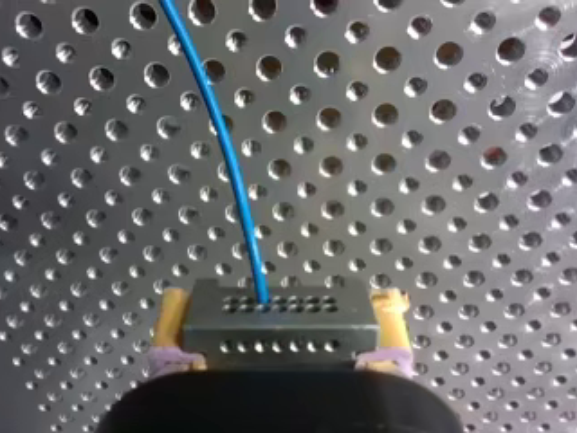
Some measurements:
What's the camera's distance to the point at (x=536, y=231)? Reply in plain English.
That's 22.5 centimetres.
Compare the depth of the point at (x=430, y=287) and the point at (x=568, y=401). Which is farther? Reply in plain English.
The more distant is the point at (x=568, y=401).
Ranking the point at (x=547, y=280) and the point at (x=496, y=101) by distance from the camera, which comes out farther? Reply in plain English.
The point at (x=547, y=280), by depth.
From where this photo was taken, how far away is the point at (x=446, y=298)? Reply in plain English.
Close to 25.0 centimetres.
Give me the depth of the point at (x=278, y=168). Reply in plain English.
21.5 centimetres from the camera.
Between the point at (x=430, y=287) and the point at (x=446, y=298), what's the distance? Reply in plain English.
That's roughly 1.2 centimetres.
